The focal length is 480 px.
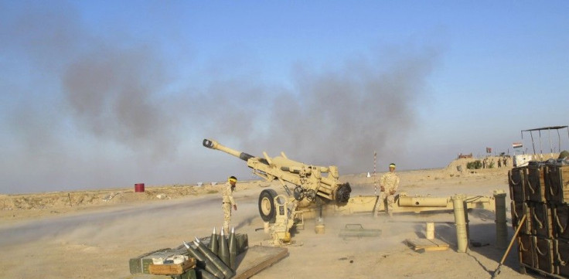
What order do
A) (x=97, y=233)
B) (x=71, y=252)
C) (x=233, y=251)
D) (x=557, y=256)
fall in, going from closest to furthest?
(x=557, y=256) < (x=233, y=251) < (x=71, y=252) < (x=97, y=233)

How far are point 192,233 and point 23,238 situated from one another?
16.7 feet

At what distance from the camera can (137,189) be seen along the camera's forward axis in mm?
35406

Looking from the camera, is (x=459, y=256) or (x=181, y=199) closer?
(x=459, y=256)

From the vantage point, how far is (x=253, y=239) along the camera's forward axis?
11.5 meters

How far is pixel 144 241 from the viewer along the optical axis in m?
12.0

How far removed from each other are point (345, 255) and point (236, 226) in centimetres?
614

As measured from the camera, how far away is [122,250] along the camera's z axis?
10.7 m

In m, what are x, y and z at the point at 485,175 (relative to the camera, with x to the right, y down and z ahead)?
(13.14, 2.32, 31.38)

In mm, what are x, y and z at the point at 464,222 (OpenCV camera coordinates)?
(3205, 1475, 8578)

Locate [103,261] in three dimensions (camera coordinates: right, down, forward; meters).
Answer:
(-3.58, 2.41, 9.51)

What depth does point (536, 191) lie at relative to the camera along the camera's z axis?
6.60 m

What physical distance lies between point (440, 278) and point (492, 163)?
32920mm

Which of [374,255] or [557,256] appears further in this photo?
[374,255]

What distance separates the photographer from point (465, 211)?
889cm

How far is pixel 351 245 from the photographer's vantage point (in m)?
9.95

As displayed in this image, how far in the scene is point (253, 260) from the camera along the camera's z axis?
7.95m

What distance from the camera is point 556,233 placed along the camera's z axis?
6238mm

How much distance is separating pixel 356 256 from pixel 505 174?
83.3ft

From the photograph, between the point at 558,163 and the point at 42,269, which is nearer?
the point at 558,163

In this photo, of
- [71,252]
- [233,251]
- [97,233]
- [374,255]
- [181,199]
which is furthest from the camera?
[181,199]

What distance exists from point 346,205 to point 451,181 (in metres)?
19.8

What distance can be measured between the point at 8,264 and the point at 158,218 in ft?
27.5
